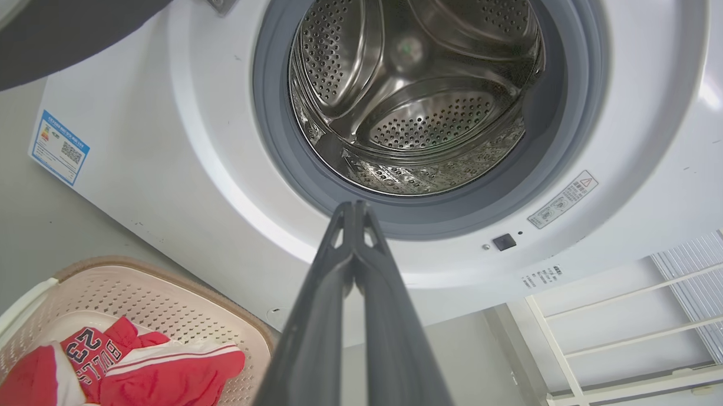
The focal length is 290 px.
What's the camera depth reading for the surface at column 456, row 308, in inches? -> 17.5
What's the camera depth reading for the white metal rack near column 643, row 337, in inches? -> 77.8
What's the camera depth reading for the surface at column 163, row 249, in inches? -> 18.7
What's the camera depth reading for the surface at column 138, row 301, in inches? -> 15.2
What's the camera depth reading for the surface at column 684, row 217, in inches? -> 11.7
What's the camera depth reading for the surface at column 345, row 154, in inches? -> 28.3
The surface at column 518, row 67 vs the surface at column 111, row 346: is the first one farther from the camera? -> yes
